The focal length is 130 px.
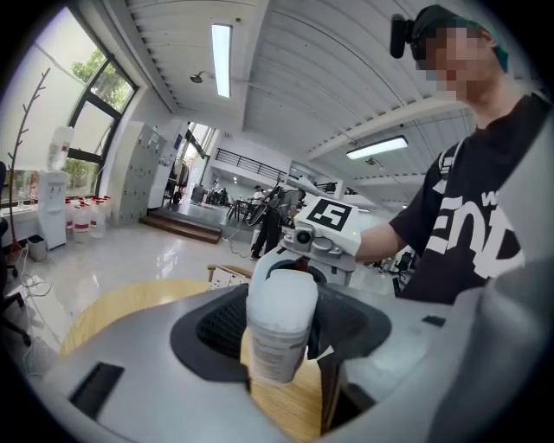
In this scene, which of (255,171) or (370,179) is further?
(255,171)

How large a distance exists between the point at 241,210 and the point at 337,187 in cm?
372.8

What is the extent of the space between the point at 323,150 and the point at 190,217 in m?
3.64

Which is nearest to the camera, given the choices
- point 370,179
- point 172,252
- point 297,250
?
point 297,250

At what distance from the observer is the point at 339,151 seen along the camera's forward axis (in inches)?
112.07

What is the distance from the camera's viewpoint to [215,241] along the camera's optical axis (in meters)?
2.64

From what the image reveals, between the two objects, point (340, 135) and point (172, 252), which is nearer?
point (172, 252)

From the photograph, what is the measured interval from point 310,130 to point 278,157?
364.6 centimetres

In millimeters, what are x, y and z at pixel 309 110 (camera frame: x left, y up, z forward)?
(-517, 1929, 1848)

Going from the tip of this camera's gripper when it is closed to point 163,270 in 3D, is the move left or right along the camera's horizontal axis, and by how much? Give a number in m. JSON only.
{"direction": "left", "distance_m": 1.446}

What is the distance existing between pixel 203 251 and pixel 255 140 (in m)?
2.92

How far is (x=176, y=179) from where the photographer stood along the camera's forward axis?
11.751 feet

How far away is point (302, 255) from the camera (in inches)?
6.57

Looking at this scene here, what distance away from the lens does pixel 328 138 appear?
2488 mm

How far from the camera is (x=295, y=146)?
3339 millimetres

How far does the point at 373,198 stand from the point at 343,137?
11.154 feet

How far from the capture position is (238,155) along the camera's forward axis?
5.44 m

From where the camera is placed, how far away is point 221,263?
6.466 feet

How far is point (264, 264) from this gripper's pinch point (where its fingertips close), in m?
0.06

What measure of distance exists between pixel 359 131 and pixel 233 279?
2631mm

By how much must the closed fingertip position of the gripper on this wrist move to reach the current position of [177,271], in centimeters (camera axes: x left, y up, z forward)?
(131.0, -59.6, 124.8)

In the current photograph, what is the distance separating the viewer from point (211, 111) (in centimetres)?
240.0

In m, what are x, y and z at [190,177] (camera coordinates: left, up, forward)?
(4.088, 1.973, 5.171)

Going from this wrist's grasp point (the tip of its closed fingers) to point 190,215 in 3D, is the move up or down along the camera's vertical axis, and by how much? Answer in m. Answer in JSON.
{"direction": "up", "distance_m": 0.175}

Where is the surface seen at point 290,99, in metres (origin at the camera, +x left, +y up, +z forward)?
(-0.175, 2.014, 1.690)

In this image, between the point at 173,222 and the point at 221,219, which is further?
the point at 221,219

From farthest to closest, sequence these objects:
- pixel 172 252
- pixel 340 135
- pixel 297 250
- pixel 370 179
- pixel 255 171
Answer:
pixel 255 171 > pixel 370 179 > pixel 340 135 > pixel 172 252 > pixel 297 250
